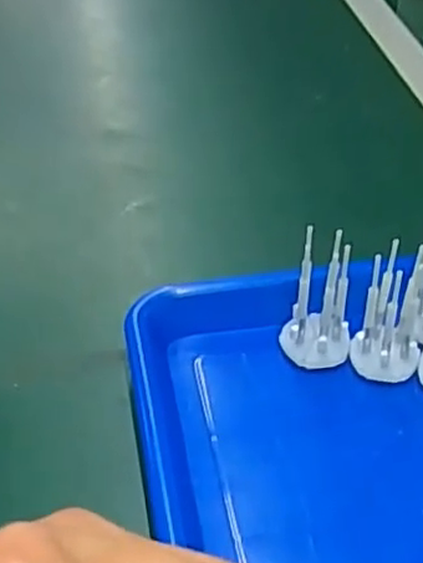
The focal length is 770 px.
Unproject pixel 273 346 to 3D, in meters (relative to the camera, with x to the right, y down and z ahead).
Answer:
(0.037, 0.039, 0.444)

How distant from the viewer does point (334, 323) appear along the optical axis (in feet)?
1.367

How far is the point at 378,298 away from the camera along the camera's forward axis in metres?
0.397

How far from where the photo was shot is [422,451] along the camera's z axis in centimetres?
37.8

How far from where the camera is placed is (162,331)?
0.432 metres

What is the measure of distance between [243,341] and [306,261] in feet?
0.236

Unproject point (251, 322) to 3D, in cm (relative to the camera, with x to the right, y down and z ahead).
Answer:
(2.4, 2.5, 44.5)

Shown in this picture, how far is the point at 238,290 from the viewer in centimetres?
43.9

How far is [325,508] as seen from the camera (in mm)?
359

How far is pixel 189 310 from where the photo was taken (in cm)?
43.9

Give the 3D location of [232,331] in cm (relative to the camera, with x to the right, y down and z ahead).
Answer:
(1.3, 3.0, 44.4)

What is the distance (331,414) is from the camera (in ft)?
1.318

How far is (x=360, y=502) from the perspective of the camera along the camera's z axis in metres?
0.359
